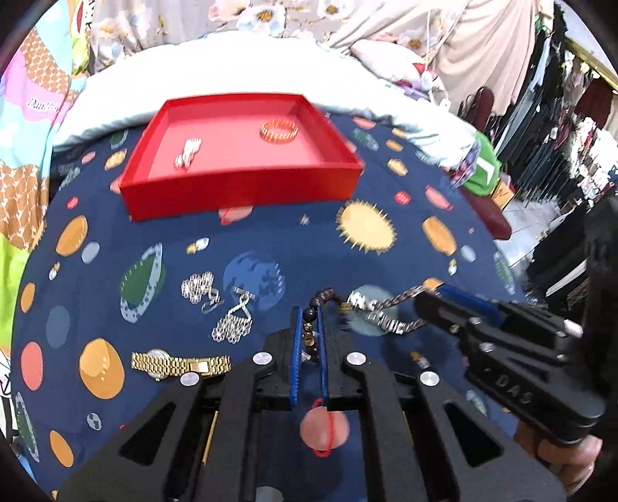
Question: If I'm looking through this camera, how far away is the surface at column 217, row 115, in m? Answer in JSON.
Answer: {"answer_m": 0.33}

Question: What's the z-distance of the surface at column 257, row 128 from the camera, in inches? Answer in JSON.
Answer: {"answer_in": 13}

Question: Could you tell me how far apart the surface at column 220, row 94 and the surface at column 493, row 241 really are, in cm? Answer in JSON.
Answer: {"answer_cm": 51}

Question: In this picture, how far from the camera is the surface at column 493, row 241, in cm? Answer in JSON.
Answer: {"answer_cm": 30}

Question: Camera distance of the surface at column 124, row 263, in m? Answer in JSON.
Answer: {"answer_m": 0.17}

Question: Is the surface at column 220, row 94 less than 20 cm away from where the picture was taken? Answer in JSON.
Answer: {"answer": false}

